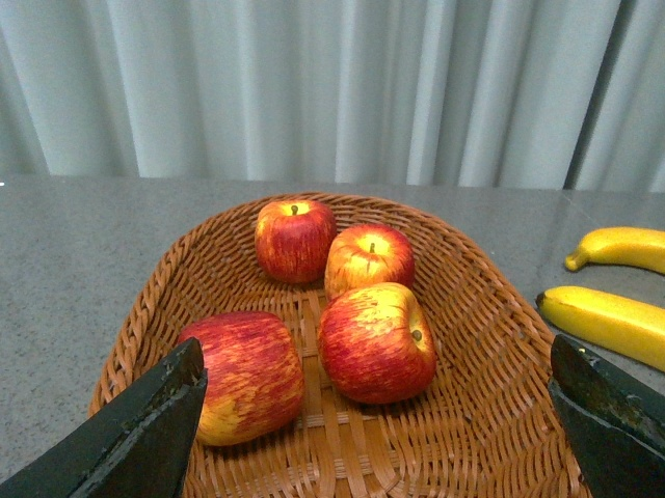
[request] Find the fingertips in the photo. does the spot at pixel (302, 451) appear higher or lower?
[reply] Lower.
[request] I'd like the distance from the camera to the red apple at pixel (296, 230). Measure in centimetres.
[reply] Approx. 31.7cm.
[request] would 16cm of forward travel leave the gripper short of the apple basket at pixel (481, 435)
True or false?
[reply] False.
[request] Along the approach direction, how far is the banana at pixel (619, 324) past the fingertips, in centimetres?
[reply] Approx. 16.0cm.
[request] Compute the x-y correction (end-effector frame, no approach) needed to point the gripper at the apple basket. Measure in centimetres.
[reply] 7.5cm to the right, 13.3cm down.
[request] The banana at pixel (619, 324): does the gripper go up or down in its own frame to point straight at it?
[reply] Down.
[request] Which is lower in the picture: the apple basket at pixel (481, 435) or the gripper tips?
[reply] The apple basket at pixel (481, 435).
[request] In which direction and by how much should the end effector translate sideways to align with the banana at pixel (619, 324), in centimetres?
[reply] 20.5cm to the right.
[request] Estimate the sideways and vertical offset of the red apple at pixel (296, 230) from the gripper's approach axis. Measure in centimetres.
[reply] 3.6cm to the left, 7.3cm down.
